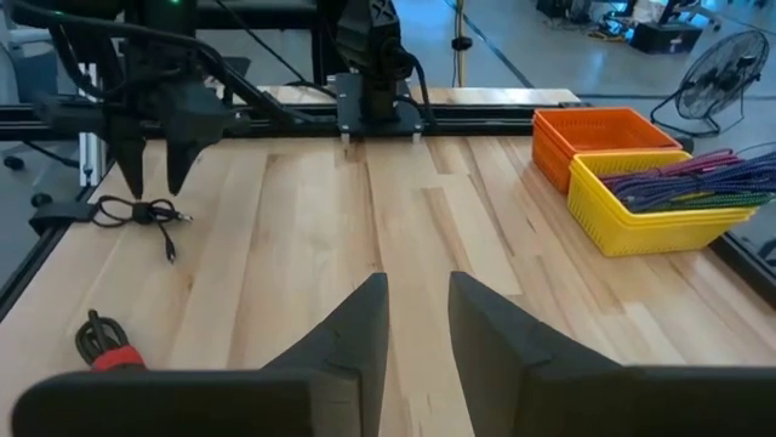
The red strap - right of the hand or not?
Nope

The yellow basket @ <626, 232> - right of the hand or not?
Yep

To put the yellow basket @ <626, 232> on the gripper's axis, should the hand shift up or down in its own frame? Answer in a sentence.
Move down.

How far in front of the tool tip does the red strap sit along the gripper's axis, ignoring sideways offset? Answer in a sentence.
It's 14.0 centimetres.

